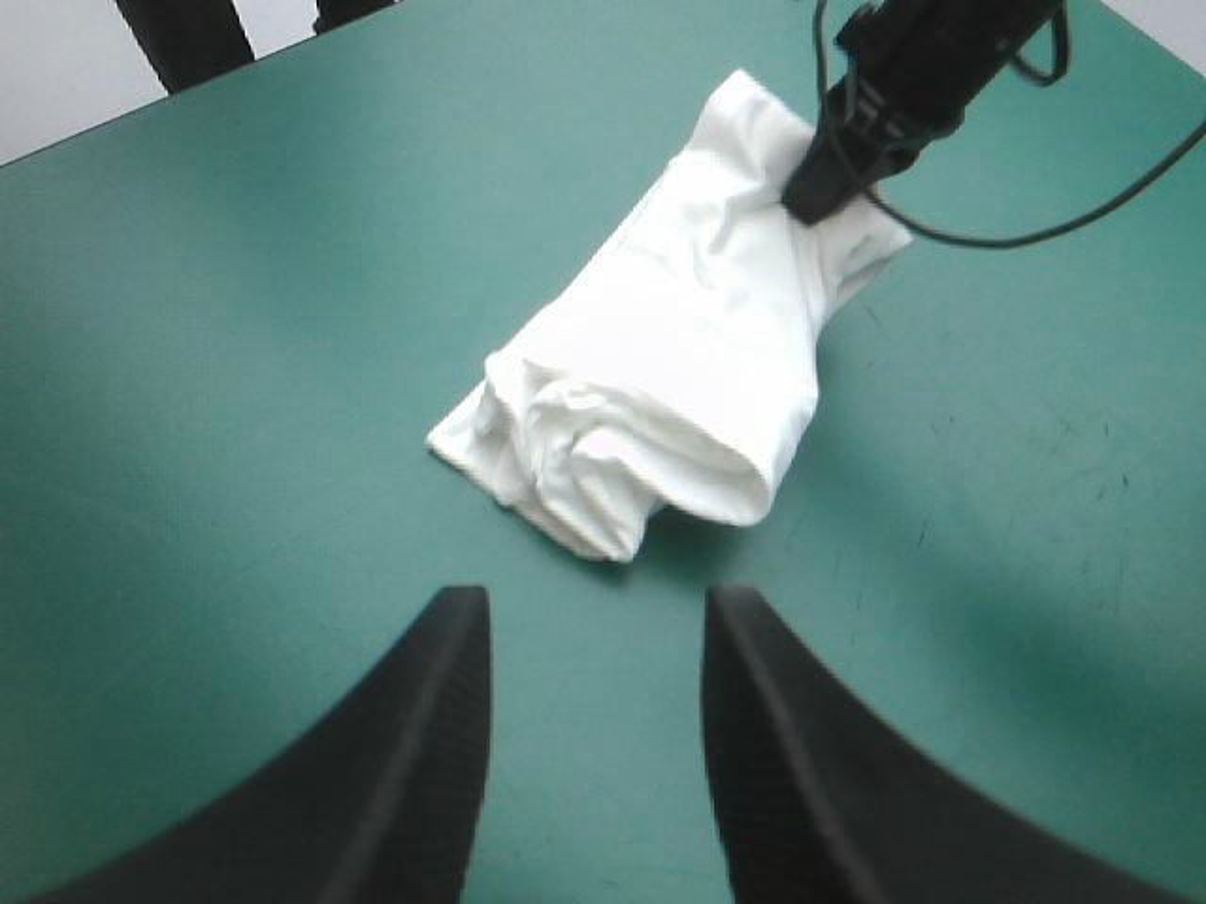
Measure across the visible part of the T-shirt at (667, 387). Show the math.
Real size ~ 20.7 cm
Endpoints: (545, 532), (805, 226)
Apparent size = sqrt((805 - 545)**2 + (532 - 226)**2) = 402 px
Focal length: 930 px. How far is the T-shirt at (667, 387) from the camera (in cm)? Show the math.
Distance from the camera = focal length * real size / apparent size = 930 * 20.7 / 402 = 47.9 cm
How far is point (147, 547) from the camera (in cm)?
47.6
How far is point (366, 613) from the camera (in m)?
0.464
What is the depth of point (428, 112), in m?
0.639
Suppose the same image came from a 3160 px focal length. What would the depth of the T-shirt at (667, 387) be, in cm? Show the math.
Distance from the camera = focal length * real size / apparent size = 3160 * 20.7 / 402 = 162.7 cm
